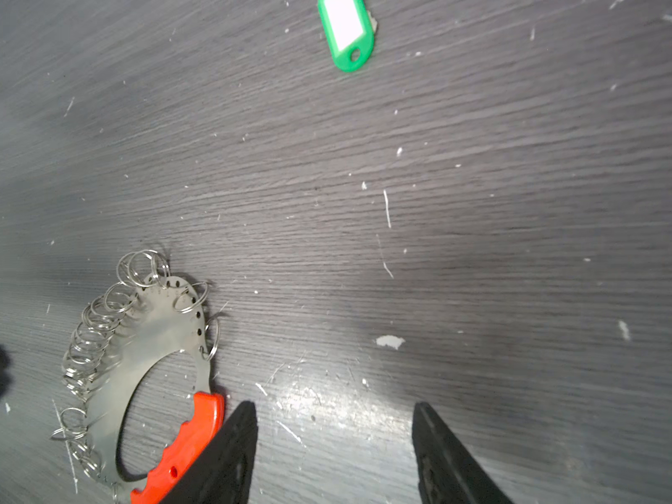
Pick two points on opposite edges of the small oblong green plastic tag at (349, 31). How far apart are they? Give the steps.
Real size ≈ 2.3 cm
Edge pixels: (326, 38), (370, 25)
Size in the image = √((370 − 326)² + (38 − 25)²) = 46 px
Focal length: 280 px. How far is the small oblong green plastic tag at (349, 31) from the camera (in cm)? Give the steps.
Distance = focal length × real size ÷ size in the image = 280 × 2.3 ÷ 46 = 14.0 cm
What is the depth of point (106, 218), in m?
0.227
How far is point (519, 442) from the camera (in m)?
0.107
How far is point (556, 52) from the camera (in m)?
0.106
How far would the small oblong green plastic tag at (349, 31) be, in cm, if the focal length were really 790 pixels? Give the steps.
Distance = focal length × real size ÷ size in the image = 790 × 2.3 ÷ 46 = 39.5 cm
